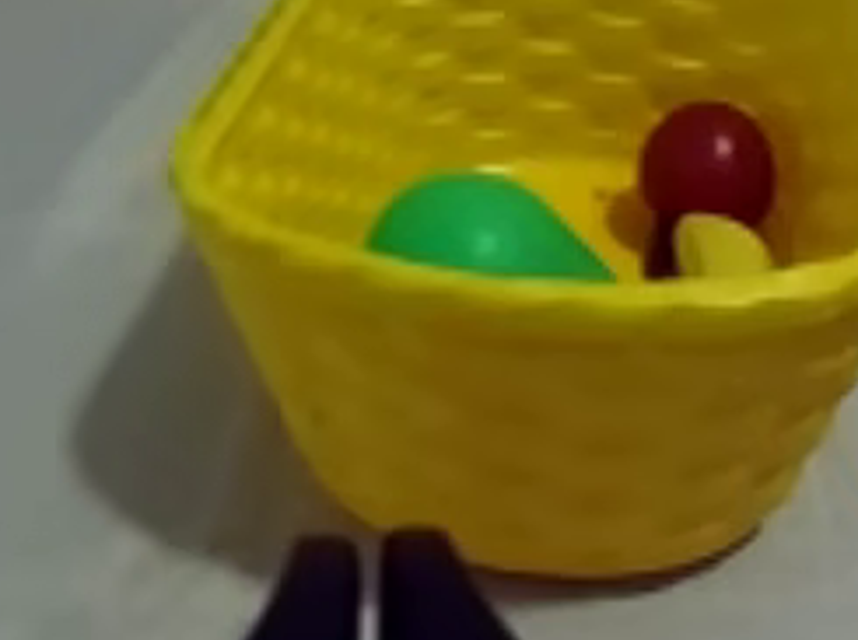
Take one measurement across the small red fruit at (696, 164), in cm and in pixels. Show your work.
Physical span: about 4.5 cm
Edges: (642, 164), (772, 164)
Apparent span = 772 - 642 = 130 px
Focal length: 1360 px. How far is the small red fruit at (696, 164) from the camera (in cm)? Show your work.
Depth = focal length * physical span / apparent span = 1360 * 4.5 / 130 = 47.1 cm
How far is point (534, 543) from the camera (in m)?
0.341
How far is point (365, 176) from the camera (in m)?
0.455
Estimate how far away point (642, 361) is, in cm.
29.6
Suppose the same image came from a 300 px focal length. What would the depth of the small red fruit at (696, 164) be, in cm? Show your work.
Depth = focal length * physical span / apparent span = 300 * 4.5 / 130 = 10.4 cm
